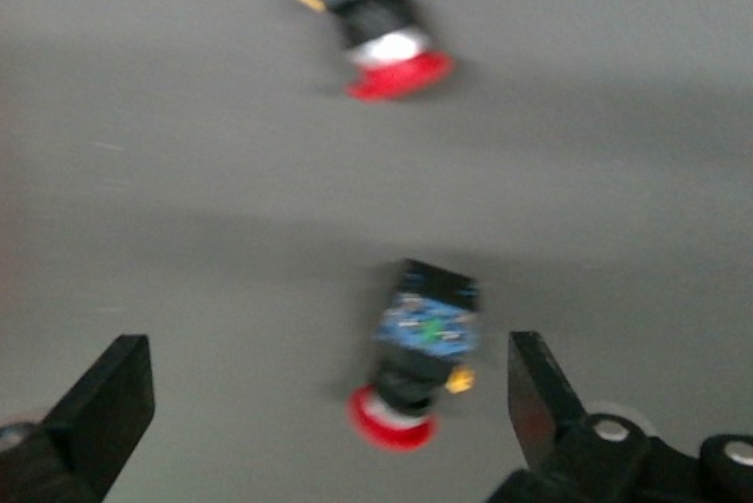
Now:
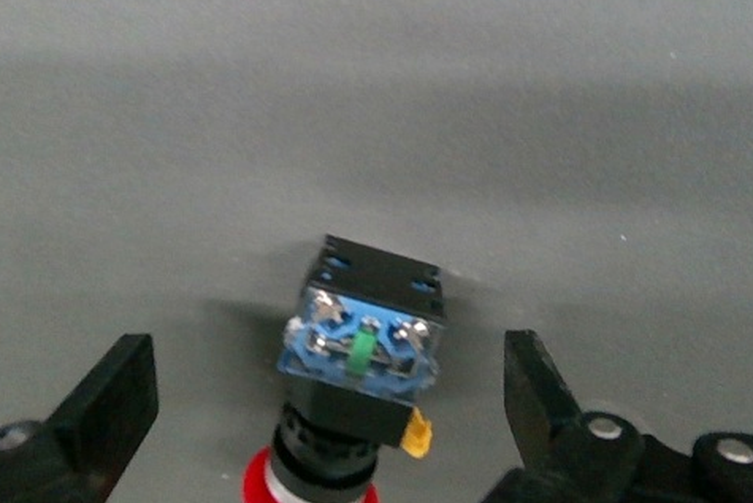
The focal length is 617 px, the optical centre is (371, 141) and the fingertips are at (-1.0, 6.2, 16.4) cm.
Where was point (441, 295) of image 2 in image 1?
[476, 298]
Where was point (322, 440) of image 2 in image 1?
[404, 379]
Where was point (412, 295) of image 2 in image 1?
[459, 298]
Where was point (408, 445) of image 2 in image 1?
[456, 383]
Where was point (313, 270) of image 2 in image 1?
[398, 282]
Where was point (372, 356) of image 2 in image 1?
[433, 332]
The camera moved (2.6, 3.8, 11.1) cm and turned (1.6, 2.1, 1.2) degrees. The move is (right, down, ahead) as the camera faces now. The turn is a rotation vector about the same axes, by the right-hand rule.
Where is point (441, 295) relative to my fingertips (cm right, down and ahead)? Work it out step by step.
Match in image 1: (476, 298)
Lens distortion: too large to triangulate
Depth ≈ 15.5 cm
Right of the camera = (x − centre x) × depth / focal length = (441 − 371) × 15.5 / 617 = 1.8 cm
Down from the camera = (y − centre y) × depth / focal length = (295 − 141) × 15.5 / 617 = 3.9 cm
From the fingertips = (right, down, depth) − fingertips = (1.8, 3.9, 15.5) − (-1.0, 6.2, 16.4) = (2.8, -2.3, -0.9) cm
If I closed now, would that point be between the fingertips? no
